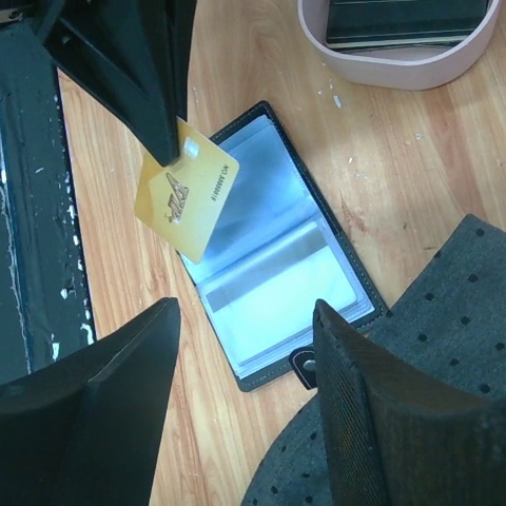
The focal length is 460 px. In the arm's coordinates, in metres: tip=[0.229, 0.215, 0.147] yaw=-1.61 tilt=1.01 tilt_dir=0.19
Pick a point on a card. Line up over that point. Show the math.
Card: at (183, 189)
Spot straight below the gripper: (325, 304)
Gap right in the picture ≈ -0.060 m
Gap up in the picture ≈ 0.061 m
Picture right, in the arm's axes = (cos(yaw), sin(yaw)) = (cos(-1.61), sin(-1.61)) = (-0.039, -0.999)
Picture up, in the arm's axes = (-sin(yaw), cos(yaw)) = (0.999, -0.039)
Move = gap right × picture right + gap up × picture up = -0.060 × (-0.039, -0.999) + 0.061 × (0.999, -0.039) = (0.063, 0.058) m
New position = tip + move = (0.229, 0.215) + (0.063, 0.058) = (0.292, 0.273) m
Distance to move = √(0.063² + 0.058²) = 0.086 m
Lined up before moving (within 0.02 m)? 0.086 ≥ 0.02, so no
